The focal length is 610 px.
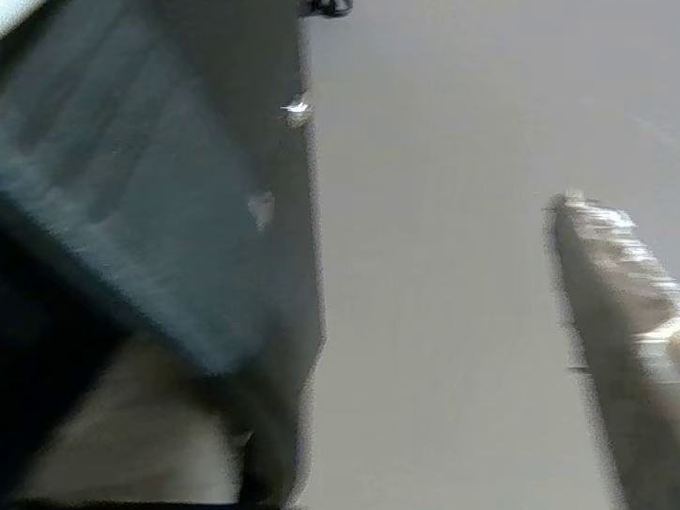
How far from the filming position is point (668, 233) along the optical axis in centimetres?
35.9

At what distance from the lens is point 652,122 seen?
1.138 feet

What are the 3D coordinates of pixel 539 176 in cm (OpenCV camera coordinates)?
(11.9, -4.7, 35.7)

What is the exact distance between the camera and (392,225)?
37.0 centimetres

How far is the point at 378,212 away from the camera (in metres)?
0.370

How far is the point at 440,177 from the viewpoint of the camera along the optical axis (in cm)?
36.3

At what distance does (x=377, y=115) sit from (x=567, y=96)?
0.369ft

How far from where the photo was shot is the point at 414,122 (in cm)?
36.1

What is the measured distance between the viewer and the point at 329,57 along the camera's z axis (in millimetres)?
364

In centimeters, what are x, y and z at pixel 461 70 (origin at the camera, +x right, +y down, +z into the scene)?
(7.2, -10.9, 35.5)

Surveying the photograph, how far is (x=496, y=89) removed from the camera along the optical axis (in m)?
0.354

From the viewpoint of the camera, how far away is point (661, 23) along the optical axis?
0.343 metres

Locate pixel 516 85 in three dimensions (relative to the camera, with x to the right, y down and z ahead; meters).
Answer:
(0.104, -0.100, 0.353)

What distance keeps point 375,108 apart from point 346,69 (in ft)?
0.095
